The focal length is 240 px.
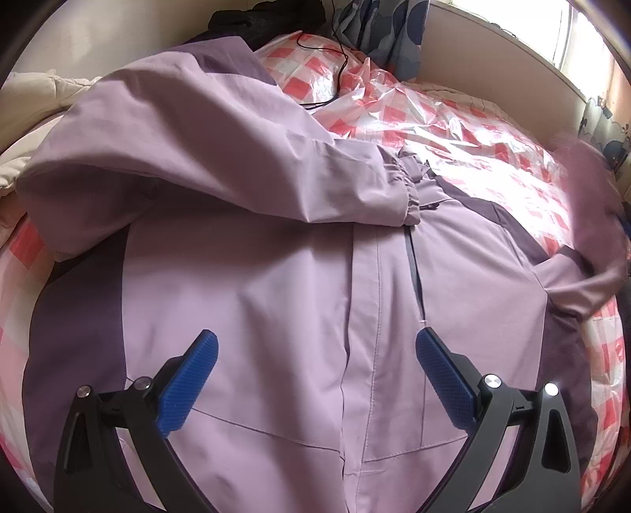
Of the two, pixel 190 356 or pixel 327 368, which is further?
pixel 327 368

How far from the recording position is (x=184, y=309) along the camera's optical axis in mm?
159

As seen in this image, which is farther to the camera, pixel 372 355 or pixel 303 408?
pixel 372 355

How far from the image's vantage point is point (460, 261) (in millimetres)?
214

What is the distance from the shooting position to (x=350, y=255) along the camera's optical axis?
0.702 ft

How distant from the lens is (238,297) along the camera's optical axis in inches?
6.72

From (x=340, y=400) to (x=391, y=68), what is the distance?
961 mm

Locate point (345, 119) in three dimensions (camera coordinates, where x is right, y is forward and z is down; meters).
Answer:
(0.064, 0.460, -0.316)

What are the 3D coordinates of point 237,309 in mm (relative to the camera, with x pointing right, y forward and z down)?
(-56, 165, 33)

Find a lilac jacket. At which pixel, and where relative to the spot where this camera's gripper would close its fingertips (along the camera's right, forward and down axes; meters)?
(275,284), offset (-0.030, 0.047, -0.019)

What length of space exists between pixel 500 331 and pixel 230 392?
222mm

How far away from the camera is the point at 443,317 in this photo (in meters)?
0.178

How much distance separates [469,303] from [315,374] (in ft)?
0.492

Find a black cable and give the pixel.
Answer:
[339,80]

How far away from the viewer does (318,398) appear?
0.129 metres

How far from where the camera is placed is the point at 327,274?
0.655 ft

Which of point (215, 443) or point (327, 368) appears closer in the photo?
point (215, 443)

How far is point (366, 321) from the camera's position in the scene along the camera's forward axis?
0.584 ft

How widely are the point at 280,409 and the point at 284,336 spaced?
49 millimetres

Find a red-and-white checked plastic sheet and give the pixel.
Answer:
(453, 118)

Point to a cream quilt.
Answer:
[28,130]
